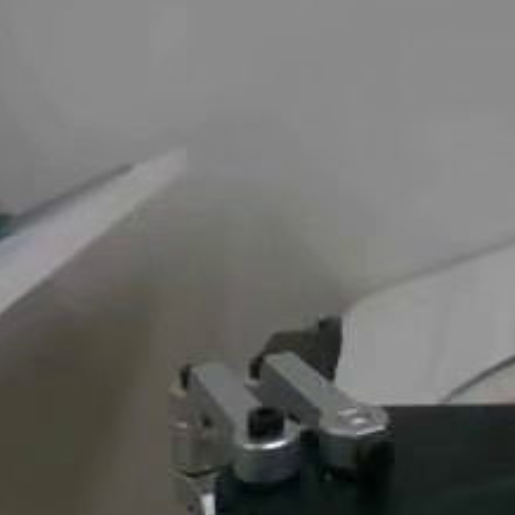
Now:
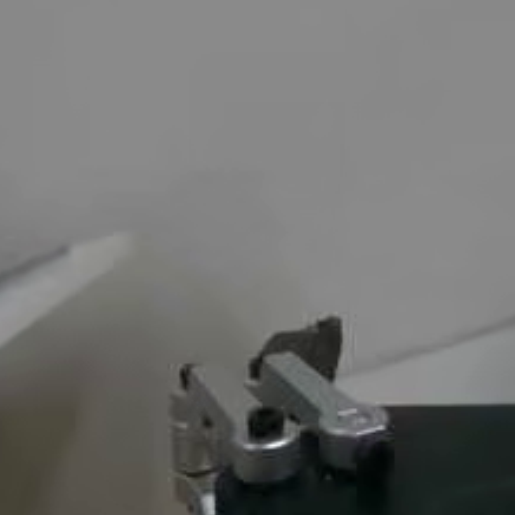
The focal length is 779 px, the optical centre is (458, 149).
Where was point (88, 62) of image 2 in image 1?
out of view
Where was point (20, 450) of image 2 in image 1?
[99, 362]
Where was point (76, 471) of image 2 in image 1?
[153, 380]
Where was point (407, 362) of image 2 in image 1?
[462, 263]
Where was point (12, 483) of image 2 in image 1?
[95, 393]
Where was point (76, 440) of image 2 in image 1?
[151, 351]
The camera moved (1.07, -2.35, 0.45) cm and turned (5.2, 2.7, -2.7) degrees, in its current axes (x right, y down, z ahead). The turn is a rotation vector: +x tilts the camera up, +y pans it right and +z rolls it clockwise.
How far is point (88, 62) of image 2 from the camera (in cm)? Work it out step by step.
Match in image 1: out of view, so can't triangulate
Depth ≈ 71.3 cm
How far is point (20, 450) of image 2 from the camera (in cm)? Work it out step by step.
Match in image 1: (99, 362)
Lens distortion: too large to triangulate
Depth ≈ 78.4 cm
